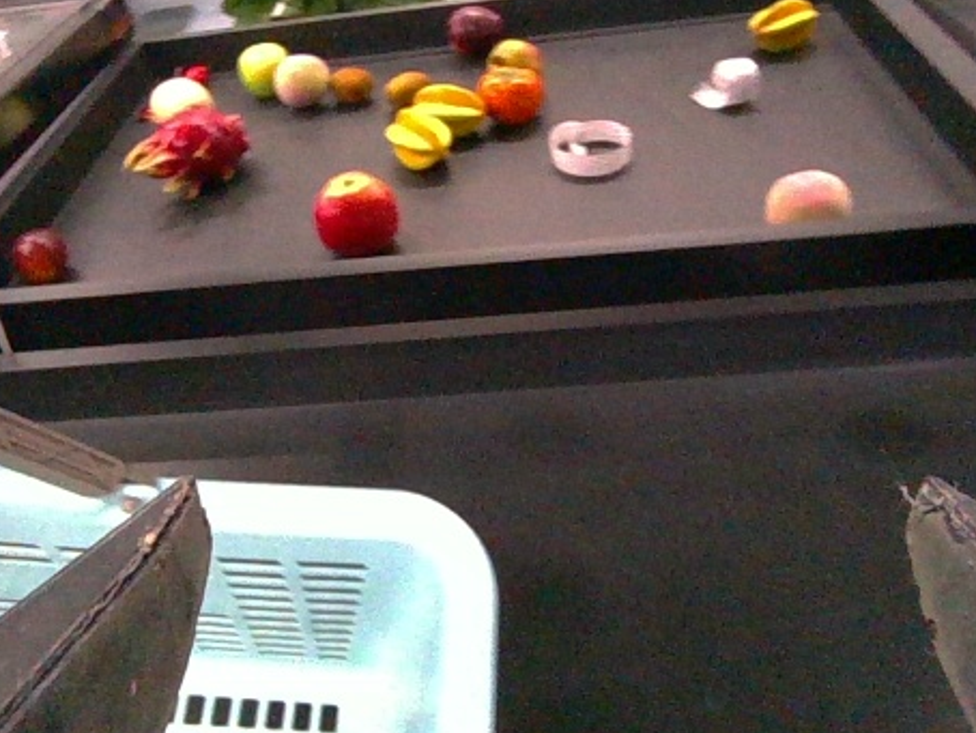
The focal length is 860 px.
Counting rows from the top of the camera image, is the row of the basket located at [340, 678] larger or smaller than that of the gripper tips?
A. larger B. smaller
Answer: A
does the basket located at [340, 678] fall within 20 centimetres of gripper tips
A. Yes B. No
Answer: B
